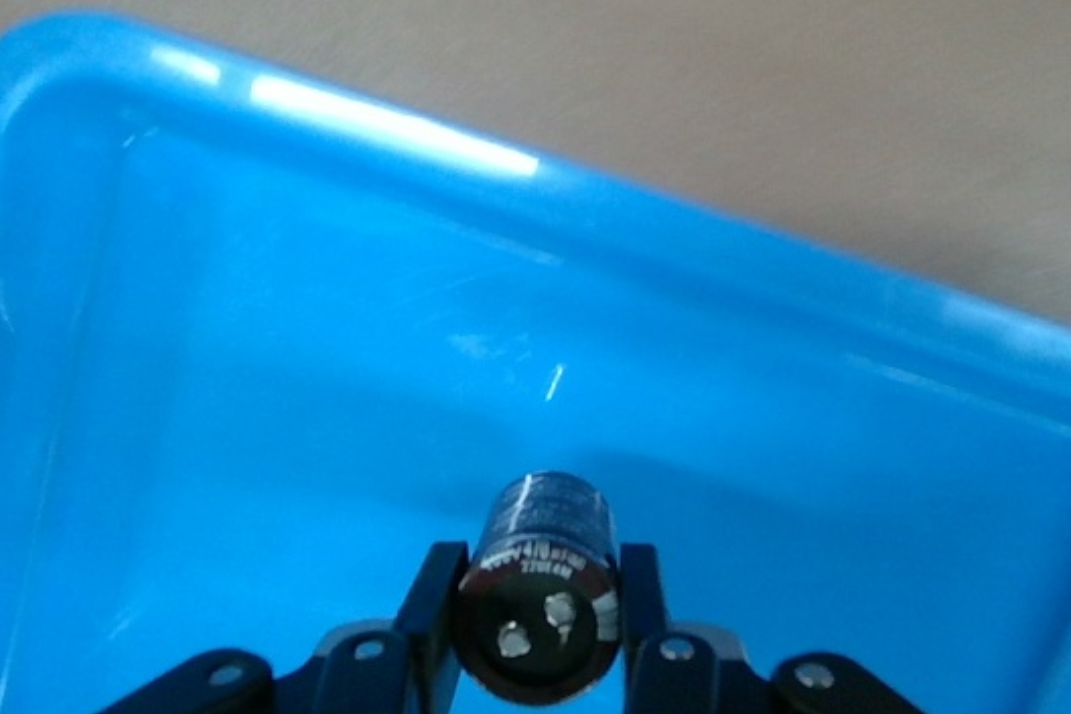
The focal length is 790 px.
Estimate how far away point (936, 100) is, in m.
0.198
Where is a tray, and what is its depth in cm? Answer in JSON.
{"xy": [323, 335], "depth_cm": 21.1}
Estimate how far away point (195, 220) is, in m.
0.207
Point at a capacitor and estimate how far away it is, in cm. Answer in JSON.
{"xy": [538, 583], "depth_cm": 13.4}
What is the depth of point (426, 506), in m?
0.218
